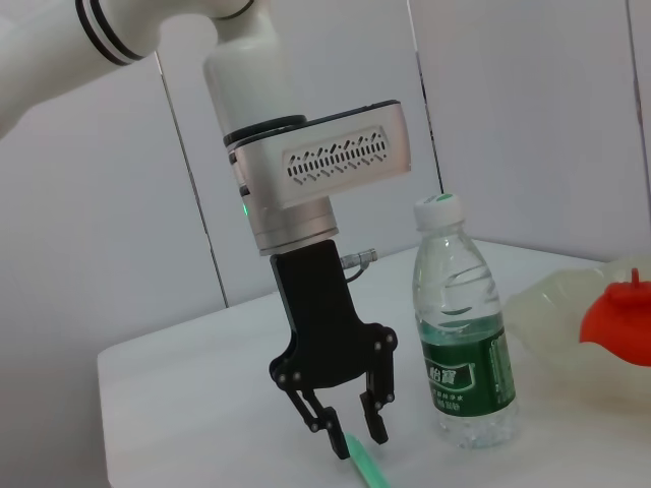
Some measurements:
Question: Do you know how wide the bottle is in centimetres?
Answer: Around 5.7cm across.

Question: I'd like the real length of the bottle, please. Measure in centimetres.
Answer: Estimated 17.7cm.

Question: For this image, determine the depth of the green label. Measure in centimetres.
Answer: 41.8cm, roughly.

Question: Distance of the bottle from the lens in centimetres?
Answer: The bottle sits about 41.6cm away.

